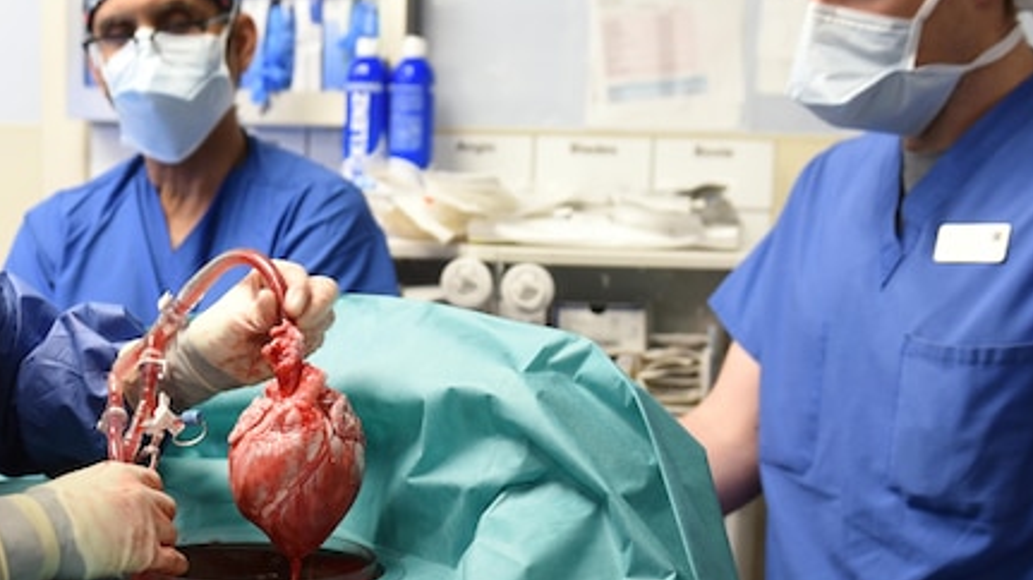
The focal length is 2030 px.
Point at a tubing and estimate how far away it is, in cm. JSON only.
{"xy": [152, 363], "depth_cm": 130.6}
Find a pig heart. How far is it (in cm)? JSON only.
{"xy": [295, 454], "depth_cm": 120.0}
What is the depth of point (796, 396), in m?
1.654
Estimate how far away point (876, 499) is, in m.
1.542
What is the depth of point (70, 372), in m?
1.369
